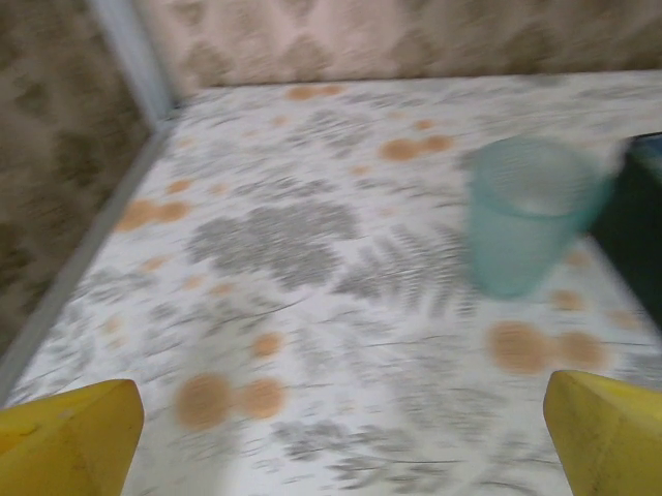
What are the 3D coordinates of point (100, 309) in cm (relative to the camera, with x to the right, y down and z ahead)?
(-19.3, 5.0, 33.0)

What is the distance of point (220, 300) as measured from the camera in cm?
32.5

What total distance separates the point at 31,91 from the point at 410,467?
47.2 cm

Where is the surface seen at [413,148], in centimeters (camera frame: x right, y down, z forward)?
(8.4, -10.8, 43.2)

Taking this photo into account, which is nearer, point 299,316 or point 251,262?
point 299,316

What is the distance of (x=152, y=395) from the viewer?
0.277 metres

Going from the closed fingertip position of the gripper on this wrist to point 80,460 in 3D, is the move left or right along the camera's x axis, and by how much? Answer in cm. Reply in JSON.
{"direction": "left", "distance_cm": 4.9}

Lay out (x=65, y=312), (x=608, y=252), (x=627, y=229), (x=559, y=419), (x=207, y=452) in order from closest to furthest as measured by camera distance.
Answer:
(x=559, y=419)
(x=207, y=452)
(x=627, y=229)
(x=608, y=252)
(x=65, y=312)

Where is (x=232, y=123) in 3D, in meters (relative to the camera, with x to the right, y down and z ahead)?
(-0.128, -0.156, 0.501)

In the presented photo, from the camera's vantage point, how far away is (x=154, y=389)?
0.917ft

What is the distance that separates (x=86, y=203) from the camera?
0.464 meters

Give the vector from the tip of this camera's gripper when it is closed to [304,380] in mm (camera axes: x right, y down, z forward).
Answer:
(-22, 56, 180)

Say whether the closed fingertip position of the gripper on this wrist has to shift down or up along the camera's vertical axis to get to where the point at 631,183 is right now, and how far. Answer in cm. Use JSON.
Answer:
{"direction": "up", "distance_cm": 7.9}

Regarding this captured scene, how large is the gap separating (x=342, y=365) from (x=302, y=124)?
1.021 ft

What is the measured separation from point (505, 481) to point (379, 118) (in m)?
0.383

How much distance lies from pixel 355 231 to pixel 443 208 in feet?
0.277

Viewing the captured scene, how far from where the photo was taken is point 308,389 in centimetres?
27.0

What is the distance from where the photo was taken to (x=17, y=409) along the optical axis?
0.252 ft

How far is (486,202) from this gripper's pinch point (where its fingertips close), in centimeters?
17.9

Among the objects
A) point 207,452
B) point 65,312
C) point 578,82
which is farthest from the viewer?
point 578,82

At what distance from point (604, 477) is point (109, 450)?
0.098 metres

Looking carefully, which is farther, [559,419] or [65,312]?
[65,312]

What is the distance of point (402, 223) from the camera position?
1.182ft

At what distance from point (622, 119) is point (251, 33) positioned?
0.452 m

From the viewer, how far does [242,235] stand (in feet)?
1.216

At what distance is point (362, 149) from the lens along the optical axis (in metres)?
0.439

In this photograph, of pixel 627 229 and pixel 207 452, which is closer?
pixel 207 452
